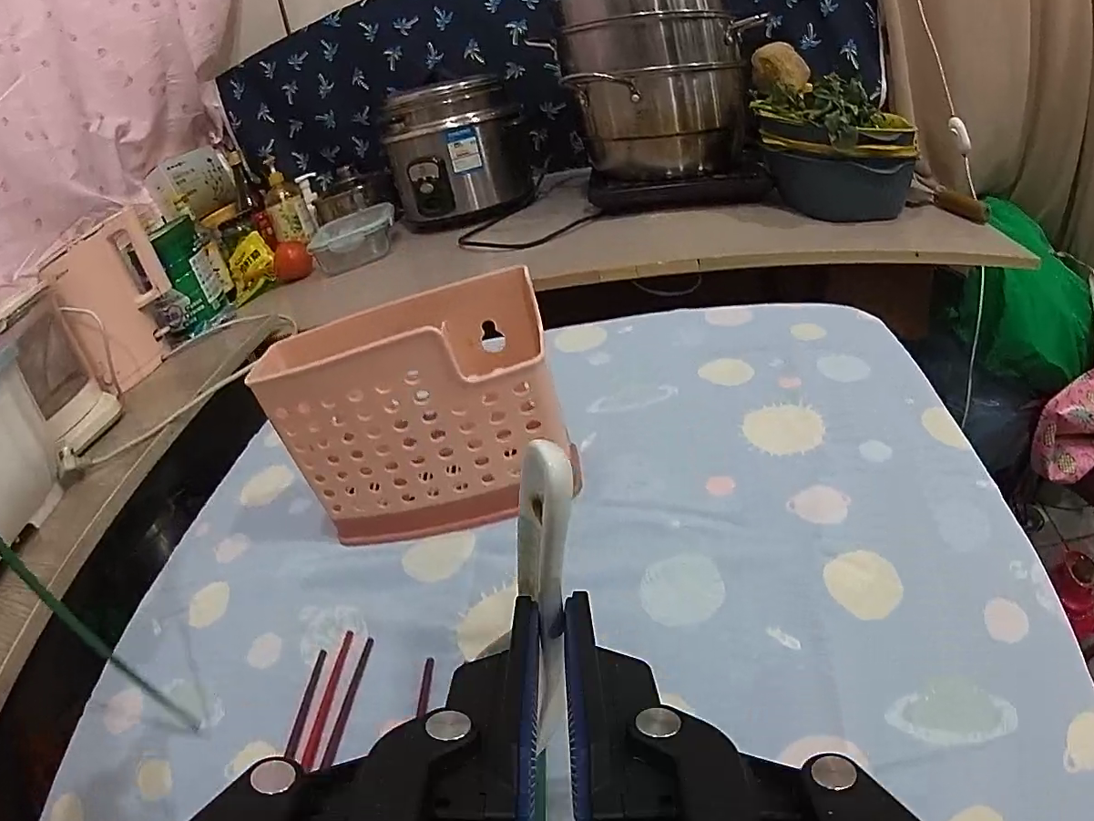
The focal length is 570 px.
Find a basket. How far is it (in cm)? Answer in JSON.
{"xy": [414, 428], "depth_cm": 33.3}
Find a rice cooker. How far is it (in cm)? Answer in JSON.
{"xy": [450, 149], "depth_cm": 79.2}
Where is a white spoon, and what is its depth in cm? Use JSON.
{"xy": [544, 490], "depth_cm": 10.8}
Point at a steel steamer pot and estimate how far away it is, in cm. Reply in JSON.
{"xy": [655, 80], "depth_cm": 62.2}
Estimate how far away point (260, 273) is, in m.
0.894
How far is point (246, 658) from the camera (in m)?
0.329
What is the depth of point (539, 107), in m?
0.990
